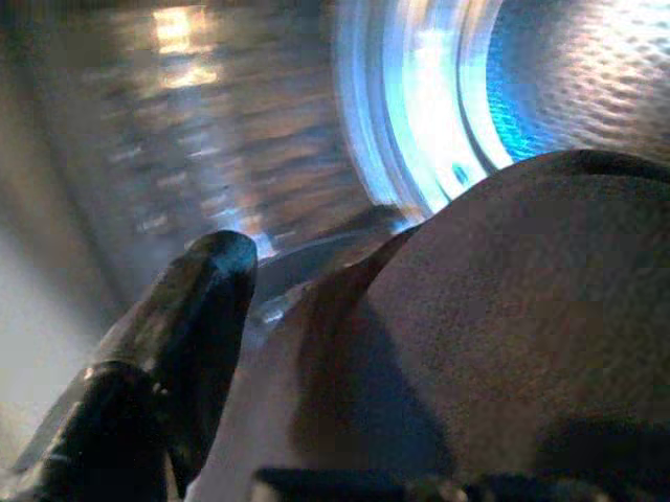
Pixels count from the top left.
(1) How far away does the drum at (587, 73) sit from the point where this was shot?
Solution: 418 mm
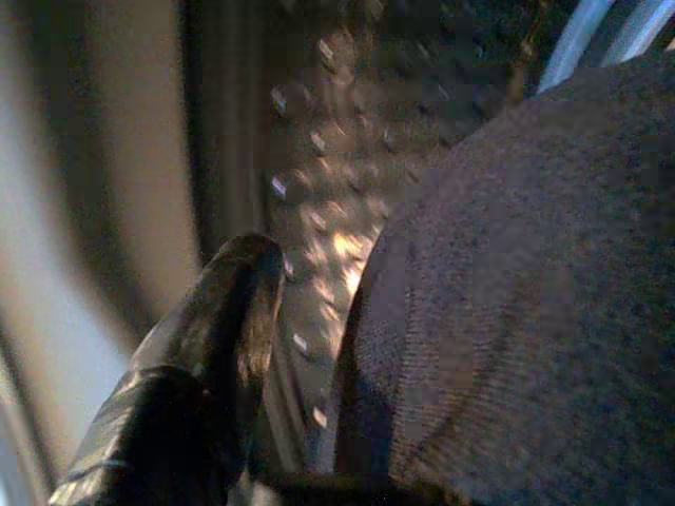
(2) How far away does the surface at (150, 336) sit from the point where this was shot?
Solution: 66 mm
